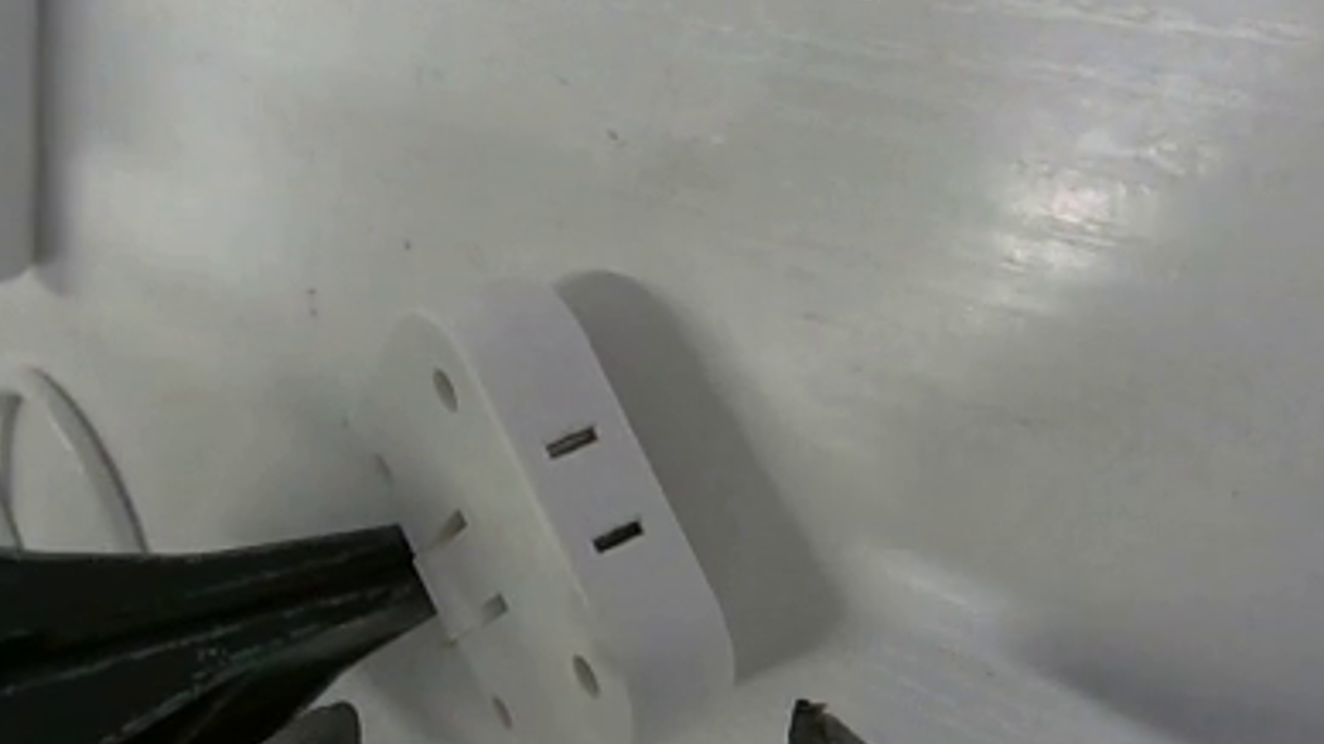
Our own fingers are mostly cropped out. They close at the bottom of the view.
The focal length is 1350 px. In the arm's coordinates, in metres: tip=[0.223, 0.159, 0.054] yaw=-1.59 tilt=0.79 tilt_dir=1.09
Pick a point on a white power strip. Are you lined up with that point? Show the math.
White power strip: at (578, 609)
Where the gripper would land if lowered vertically: (724, 632)
Offset right in the image ≈ -0.014 m
Offset up in the image ≈ 0.004 m
Image right, in the arm's axes = (cos(yaw), sin(yaw)) = (cos(-1.59), sin(-1.59)) = (-0.019, -1.000)
Image up, in the arm's axes = (-sin(yaw), cos(yaw)) = (1.000, -0.019)
Move = offset right · image right + offset up · image up = -0.014 · (-0.019, -1.000) + 0.004 · (1.000, -0.019) = (0.004, 0.014) m
Target = tip + move = (0.223, 0.159) + (0.004, 0.014) = (0.227, 0.173) m
Length of the move = √(0.004² + 0.014²) = 0.015 m
Lined up (within 0.02 m)? 0.015 < 0.02, so yes
